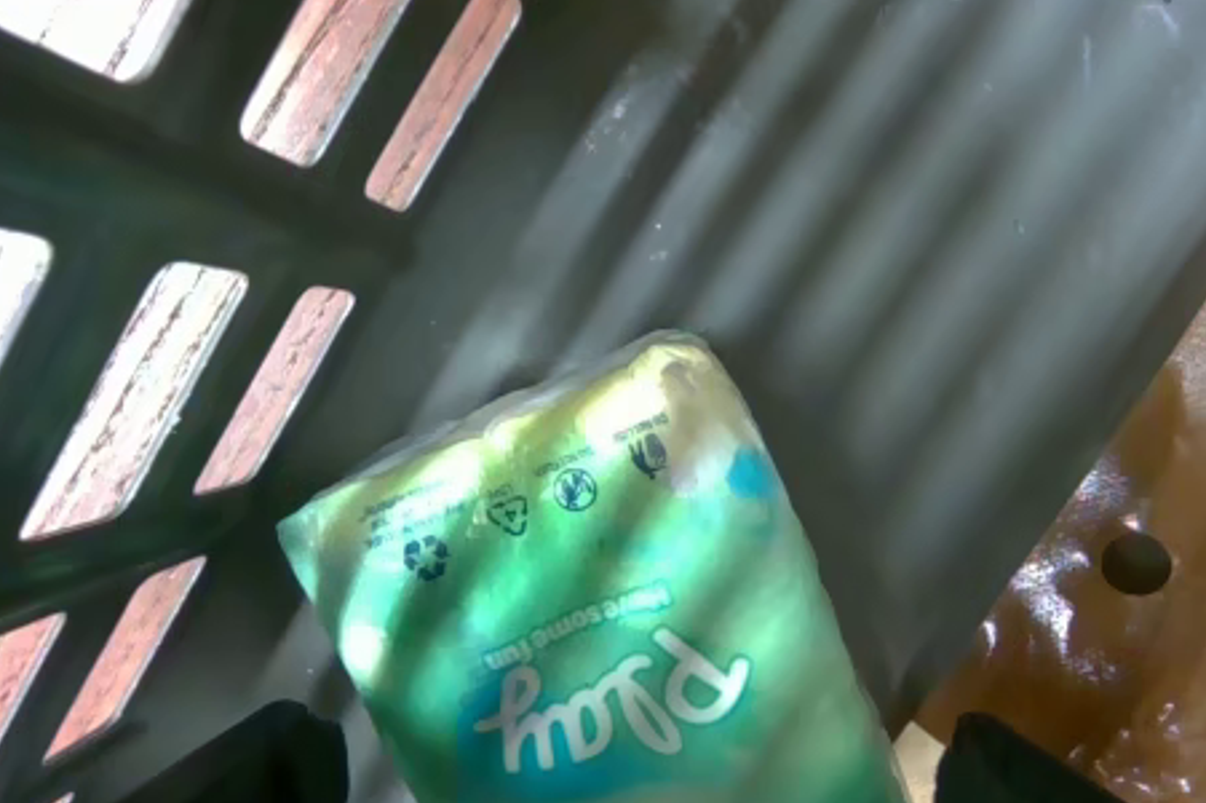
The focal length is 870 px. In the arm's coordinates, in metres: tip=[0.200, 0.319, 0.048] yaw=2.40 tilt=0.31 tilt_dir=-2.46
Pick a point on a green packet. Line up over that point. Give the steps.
Green packet: at (560, 576)
Where the gripper would land: (623, 754)
Offset right in the picture ≈ -0.007 m
Offset up in the picture ≈ 0.021 m
Picture right, in the arm's axes = (cos(yaw), sin(yaw)) = (cos(2.40), sin(2.40)) = (-0.737, 0.675)
Picture up, in the arm's axes = (-sin(yaw), cos(yaw)) = (-0.675, -0.737)
Move = offset right × picture right + offset up × picture up = -0.007 × (-0.737, 0.675) + 0.021 × (-0.675, -0.737) = (-0.009, -0.020) m
Target = tip + move = (0.200, 0.319) + (-0.009, -0.020) = (0.191, 0.299) m
Length of the move = √((-0.009)² + (-0.020)²) = 0.022 m
Lined up already (within 0.02 m)? 0.022 ≥ 0.02, so no
